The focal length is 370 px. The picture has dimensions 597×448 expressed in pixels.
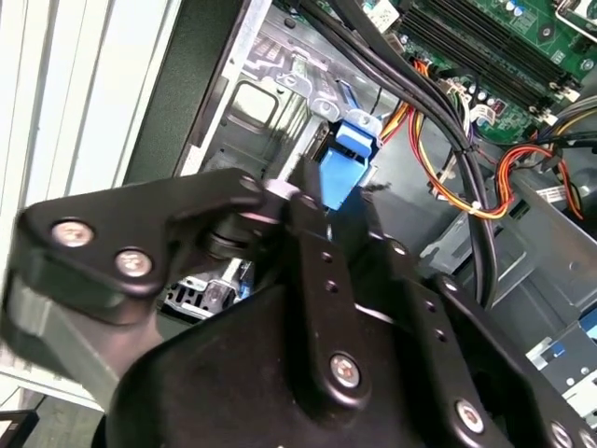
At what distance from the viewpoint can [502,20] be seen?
261 millimetres

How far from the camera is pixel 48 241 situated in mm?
65

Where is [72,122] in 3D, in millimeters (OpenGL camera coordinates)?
(-202, 89, -328)

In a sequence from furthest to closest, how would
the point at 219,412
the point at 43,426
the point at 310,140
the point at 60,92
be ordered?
the point at 43,426
the point at 60,92
the point at 310,140
the point at 219,412

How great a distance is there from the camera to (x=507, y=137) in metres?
0.305

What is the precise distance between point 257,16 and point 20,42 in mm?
274

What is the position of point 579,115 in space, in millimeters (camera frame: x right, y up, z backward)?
(222, 84, -286)

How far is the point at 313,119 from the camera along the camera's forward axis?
164mm

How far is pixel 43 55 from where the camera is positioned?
0.982 feet

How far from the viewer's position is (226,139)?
325 millimetres

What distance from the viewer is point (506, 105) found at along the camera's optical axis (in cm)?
28.7

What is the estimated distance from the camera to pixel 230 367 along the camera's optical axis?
6.5 centimetres

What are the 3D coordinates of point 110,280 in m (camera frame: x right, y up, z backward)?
(-0.033, -0.010, -0.064)

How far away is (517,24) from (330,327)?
291mm

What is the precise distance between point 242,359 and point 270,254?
1.91 inches

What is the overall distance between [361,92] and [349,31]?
8.6 centimetres

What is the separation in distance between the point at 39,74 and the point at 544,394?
38.9 centimetres

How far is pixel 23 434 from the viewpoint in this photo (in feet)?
1.938

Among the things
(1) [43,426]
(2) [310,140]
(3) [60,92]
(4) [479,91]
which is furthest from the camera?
(1) [43,426]

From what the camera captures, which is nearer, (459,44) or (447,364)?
(447,364)

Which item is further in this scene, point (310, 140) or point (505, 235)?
point (505, 235)

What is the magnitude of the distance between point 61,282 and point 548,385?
0.365 feet

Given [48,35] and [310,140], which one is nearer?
[310,140]
